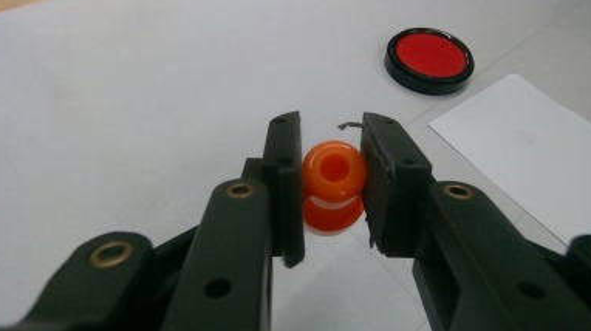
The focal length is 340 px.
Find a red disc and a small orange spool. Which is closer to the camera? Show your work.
Red disc: pixel (429, 53), depth ≈ 26.4 cm
Small orange spool: pixel (333, 169), depth ≈ 10.6 cm
Comparison: 10.6 < 26.4
Closer: small orange spool
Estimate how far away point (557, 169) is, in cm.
22.3
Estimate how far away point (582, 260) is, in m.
0.062
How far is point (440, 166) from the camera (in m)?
0.219
